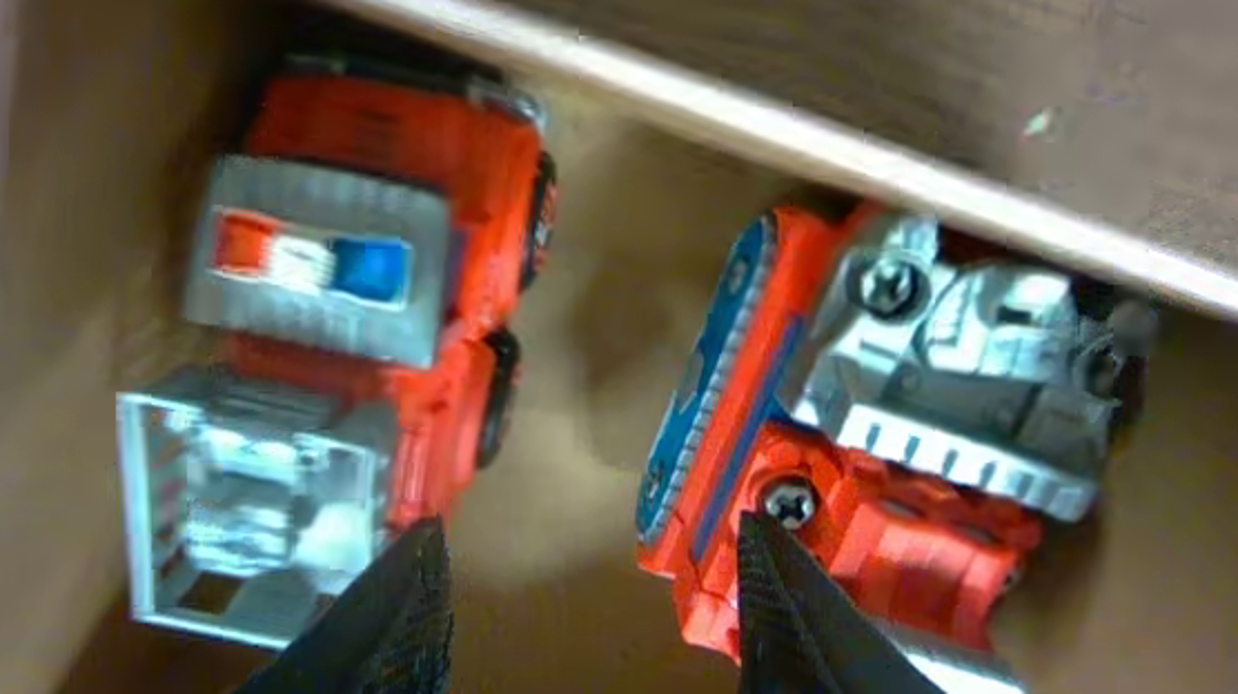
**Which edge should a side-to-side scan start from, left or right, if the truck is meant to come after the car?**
Right

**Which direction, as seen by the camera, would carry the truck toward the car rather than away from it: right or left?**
Right

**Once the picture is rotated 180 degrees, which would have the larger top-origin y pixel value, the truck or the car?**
The truck

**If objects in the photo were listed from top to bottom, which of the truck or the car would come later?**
The car

